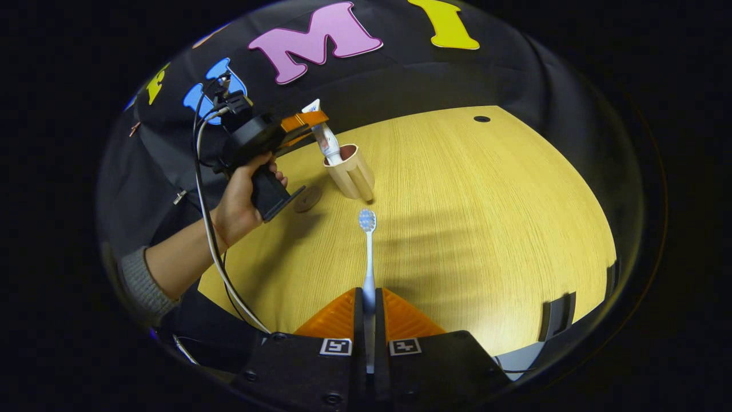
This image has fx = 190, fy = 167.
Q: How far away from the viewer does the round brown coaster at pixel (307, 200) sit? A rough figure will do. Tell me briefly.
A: Roughly 45 cm.
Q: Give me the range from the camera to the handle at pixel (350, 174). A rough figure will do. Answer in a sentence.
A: I'd say 29 cm.
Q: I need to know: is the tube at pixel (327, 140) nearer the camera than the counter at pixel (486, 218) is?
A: No
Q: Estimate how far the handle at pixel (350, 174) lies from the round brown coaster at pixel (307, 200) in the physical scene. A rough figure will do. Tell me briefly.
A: Estimated: 20 cm.
